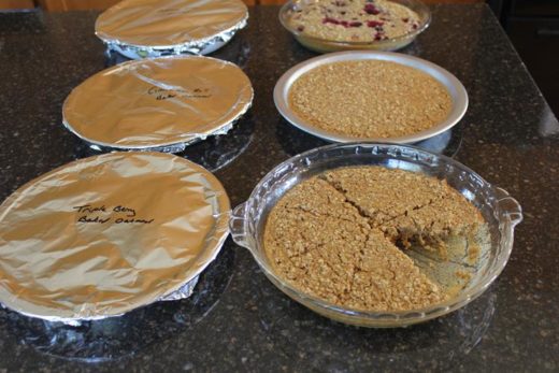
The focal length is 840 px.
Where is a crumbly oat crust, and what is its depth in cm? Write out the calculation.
Position in the image: (363, 235)
Endpoints: (264, 248), (482, 220)
Apparent span = sqrt((482 - 264)**2 + (248 - 220)**2) = 220 px
Actual span ~ 21.7 cm
Depth = focal length * actual span / apparent span = 840 * 21.7 / 220 = 82.9 cm
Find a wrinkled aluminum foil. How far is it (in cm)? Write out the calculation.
Position in the image: (157, 103)
Endpoints: (65, 116), (252, 90)
Apparent span = sqrt((252 - 65)**2 + (116 - 90)**2) = 189 px
Actual span ~ 22.5 cm
Depth = focal length * actual span / apparent span = 840 * 22.5 / 189 = 100.0 cm
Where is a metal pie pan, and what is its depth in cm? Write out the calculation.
Position in the image: (371, 55)
Endpoints: (274, 91), (466, 96)
Apparent span = sqrt((466 - 274)**2 + (96 - 91)**2) = 192 px
Actual span ~ 23.3 cm
Depth = focal length * actual span / apparent span = 840 * 23.3 / 192 = 101.9 cm
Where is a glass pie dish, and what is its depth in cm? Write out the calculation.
Position in the image: (389, 158)
Endpoints: (234, 210), (512, 231)
Apparent span = sqrt((512 - 234)**2 + (231 - 210)**2) = 279 px
Actual span ~ 28.1 cm
Depth = focal length * actual span / apparent span = 840 * 28.1 / 279 = 84.6 cm
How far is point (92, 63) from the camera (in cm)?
115.2
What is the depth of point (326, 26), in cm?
117.3
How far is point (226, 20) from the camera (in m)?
1.17
